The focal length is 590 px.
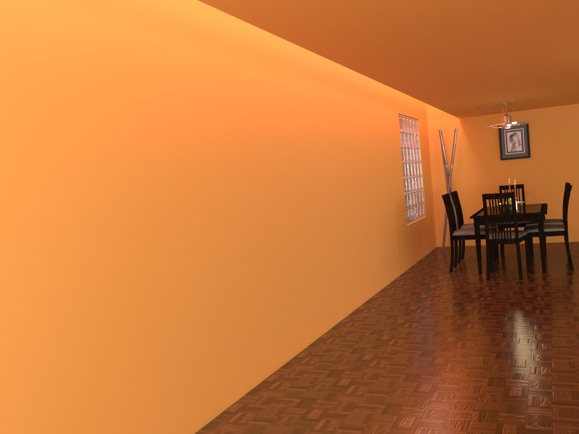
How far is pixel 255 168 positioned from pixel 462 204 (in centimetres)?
526

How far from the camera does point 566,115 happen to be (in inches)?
287

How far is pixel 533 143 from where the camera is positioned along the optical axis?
747cm

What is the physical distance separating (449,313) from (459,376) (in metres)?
1.36

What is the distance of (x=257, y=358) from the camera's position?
3.16 metres

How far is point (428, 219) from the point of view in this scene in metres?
7.66

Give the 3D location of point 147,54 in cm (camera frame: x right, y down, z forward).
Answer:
(-59, -67, 245)

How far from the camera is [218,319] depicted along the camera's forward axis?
283 centimetres

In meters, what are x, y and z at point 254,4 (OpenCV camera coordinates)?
(-0.13, -0.77, 2.14)

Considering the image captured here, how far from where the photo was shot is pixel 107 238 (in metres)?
2.17

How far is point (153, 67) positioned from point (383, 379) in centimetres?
190

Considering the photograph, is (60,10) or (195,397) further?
(195,397)

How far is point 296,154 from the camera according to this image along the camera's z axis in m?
3.81

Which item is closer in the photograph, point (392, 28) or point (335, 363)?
point (392, 28)

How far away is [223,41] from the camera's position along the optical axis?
303cm

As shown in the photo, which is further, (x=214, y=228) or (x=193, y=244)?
(x=214, y=228)

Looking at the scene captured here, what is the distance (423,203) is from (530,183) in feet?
4.63

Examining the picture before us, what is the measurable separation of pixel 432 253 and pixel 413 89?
3323mm

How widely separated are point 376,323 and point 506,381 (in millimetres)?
1427

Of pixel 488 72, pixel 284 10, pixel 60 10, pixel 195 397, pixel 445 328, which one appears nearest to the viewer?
pixel 60 10

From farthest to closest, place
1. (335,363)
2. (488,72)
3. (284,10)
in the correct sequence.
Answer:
1. (488,72)
2. (335,363)
3. (284,10)

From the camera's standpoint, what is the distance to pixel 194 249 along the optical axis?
106 inches

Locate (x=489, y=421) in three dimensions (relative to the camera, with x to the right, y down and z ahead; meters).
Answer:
(0.83, 0.85, 2.44)
